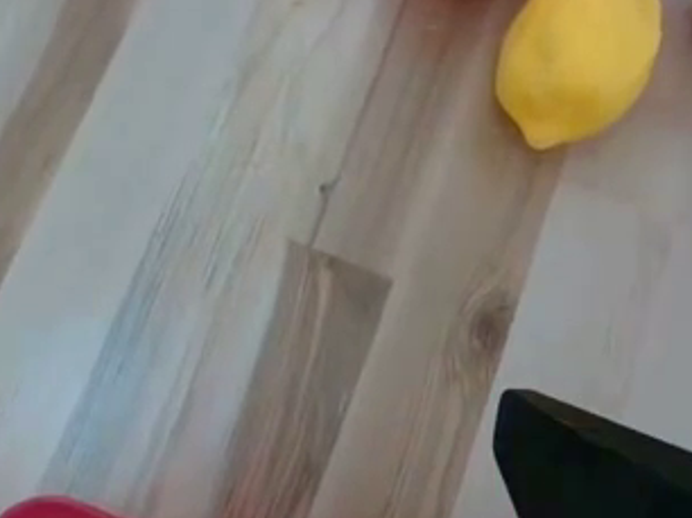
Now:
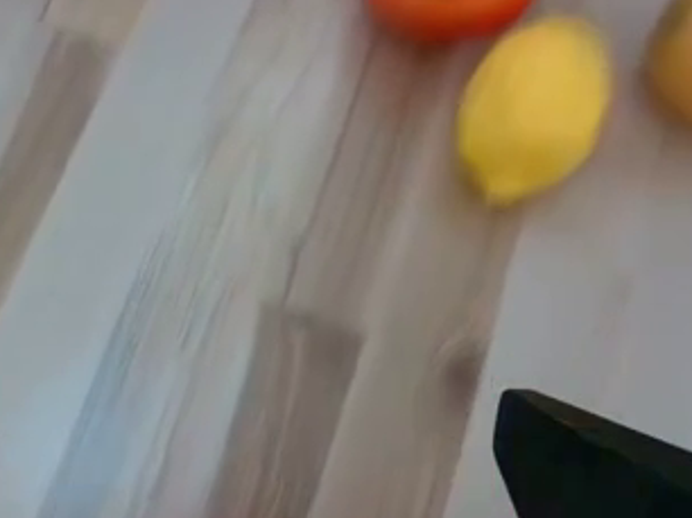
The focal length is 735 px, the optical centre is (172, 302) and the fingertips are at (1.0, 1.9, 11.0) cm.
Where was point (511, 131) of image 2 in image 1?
[554, 76]
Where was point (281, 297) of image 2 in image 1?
[310, 236]
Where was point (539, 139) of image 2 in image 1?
[583, 84]
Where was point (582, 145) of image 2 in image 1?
[628, 93]
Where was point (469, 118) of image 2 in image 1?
[510, 62]
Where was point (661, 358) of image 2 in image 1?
out of view
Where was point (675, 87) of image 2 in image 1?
out of view
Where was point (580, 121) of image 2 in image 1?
[626, 68]
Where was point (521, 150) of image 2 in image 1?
[564, 95]
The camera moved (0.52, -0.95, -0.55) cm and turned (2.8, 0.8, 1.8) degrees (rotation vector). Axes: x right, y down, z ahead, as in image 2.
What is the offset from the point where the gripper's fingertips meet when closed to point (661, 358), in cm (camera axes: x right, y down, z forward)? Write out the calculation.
In image 1: out of view, so can't triangulate
Depth by eye ≈ 26.6 cm
Right of the camera ≈ 17.9 cm
Down from the camera ≈ 2.1 cm
Offset = (right, down, depth) - fingertips = (17.9, 2.1, 26.6) - (1.0, 1.9, 11.0) = (16.9, 0.2, 15.6) cm
Between the fingers? no
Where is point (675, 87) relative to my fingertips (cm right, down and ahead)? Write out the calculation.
In image 1: out of view, so can't triangulate
Depth by eye ≈ 27.4 cm
Right of the camera ≈ 19.0 cm
Down from the camera ≈ -8.1 cm
Offset = (right, down, depth) - fingertips = (19.0, -8.1, 27.4) - (1.0, 1.9, 11.0) = (18.0, -10.0, 16.4) cm
Between the fingers? no
